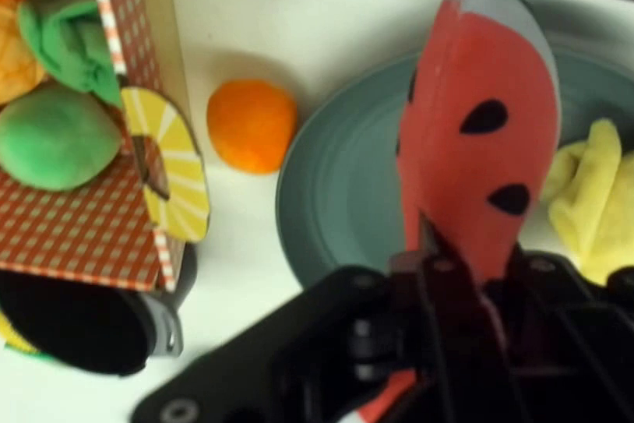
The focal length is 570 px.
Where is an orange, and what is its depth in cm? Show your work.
Position in the image: (251, 108)
Edge pixels: (240, 169), (258, 79)
Apparent span = √((258 − 240)² + (169 − 79)²) = 92 px
Real span ≈ 5.1 cm
Distance from the camera = focal length × real span ÷ apparent span = 570 × 5.1 ÷ 92 = 31.6 cm
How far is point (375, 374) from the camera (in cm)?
12.3
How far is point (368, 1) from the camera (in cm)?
30.1
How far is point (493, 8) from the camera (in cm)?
15.6
